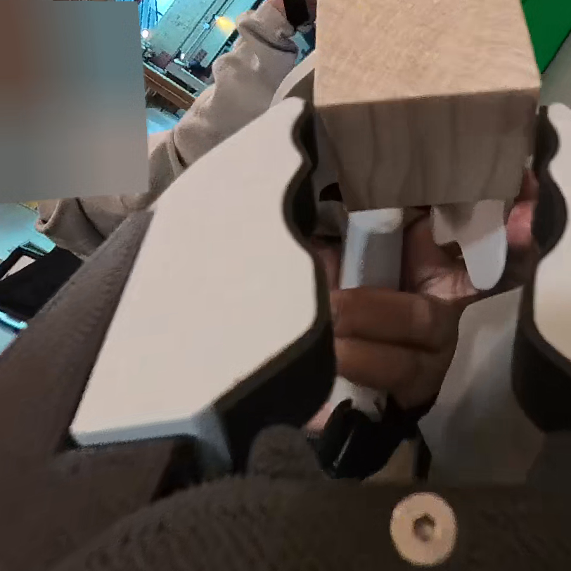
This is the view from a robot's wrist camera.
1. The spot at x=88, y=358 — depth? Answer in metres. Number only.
0.081
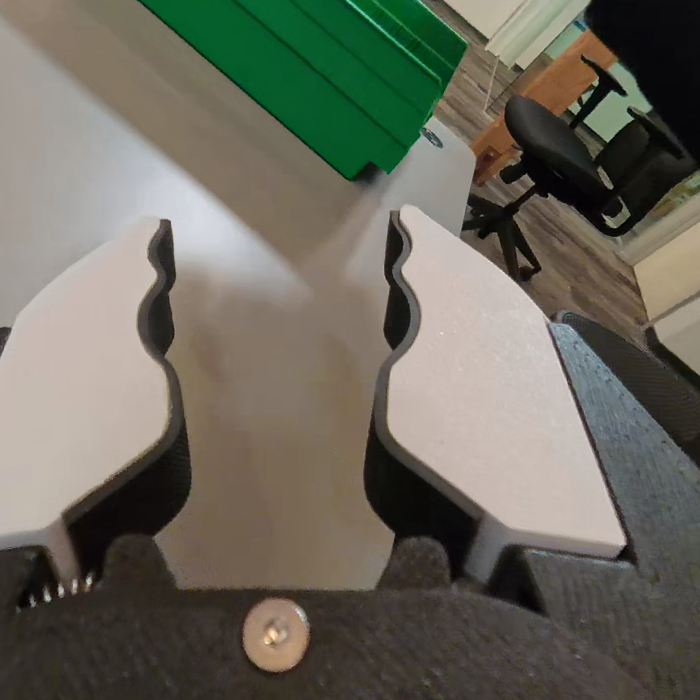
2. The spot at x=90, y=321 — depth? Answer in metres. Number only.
0.088
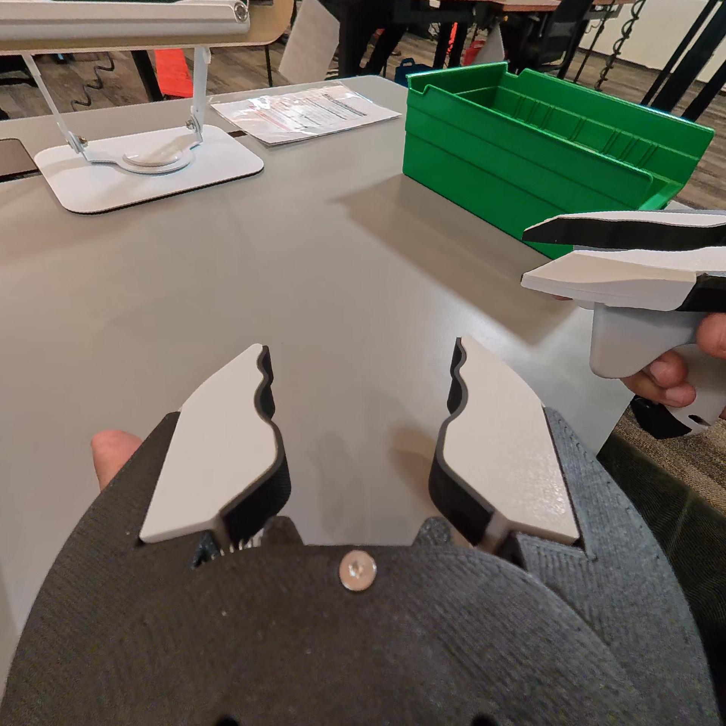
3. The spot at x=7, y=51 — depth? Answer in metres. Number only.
0.217
